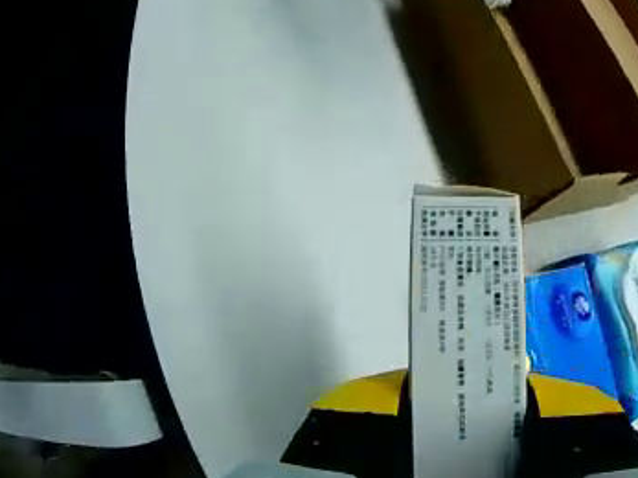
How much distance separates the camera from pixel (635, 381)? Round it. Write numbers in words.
twenty-one centimetres
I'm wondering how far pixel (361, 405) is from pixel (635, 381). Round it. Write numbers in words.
twenty-six centimetres
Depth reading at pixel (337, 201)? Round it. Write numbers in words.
twenty-eight centimetres
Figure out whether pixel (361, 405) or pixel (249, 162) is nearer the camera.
pixel (361, 405)
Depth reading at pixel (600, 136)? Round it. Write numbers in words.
thirty centimetres
